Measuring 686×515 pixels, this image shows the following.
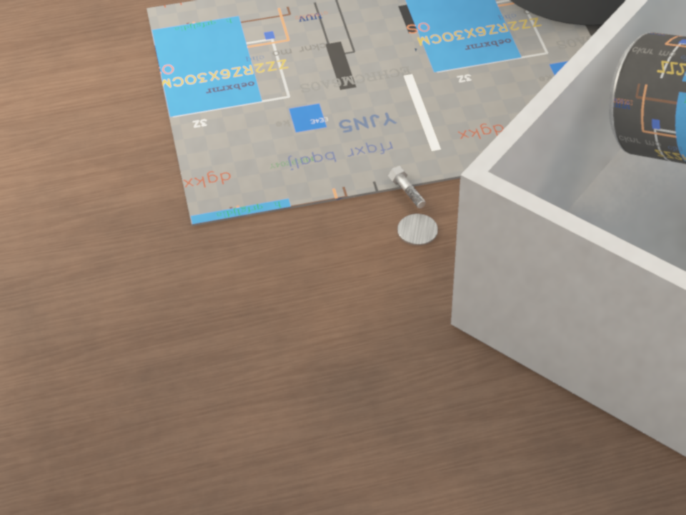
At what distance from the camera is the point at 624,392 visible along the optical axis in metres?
0.713

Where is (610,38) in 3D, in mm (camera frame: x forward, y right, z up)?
(745, 143, 117)

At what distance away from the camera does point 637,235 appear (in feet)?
2.656

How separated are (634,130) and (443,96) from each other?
0.191 meters

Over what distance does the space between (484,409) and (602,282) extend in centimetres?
11.1

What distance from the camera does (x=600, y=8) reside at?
0.918m

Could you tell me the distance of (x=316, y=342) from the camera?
0.770 metres

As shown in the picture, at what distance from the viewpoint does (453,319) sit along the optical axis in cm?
77.0

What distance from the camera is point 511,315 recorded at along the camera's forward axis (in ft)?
2.403

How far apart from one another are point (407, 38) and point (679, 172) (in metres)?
0.205

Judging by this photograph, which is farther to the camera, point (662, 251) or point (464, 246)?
point (662, 251)

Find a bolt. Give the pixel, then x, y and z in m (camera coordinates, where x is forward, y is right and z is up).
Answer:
(406, 185), at (0.833, 0.038, 0.043)

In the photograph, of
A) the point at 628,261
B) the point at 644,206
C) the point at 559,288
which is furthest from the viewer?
the point at 644,206

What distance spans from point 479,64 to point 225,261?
8.97 inches

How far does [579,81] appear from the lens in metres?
0.733

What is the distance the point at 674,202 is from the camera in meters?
0.826

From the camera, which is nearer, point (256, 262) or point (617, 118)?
point (617, 118)

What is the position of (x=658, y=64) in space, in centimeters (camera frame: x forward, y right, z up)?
(71.5, 16.2, 9.9)
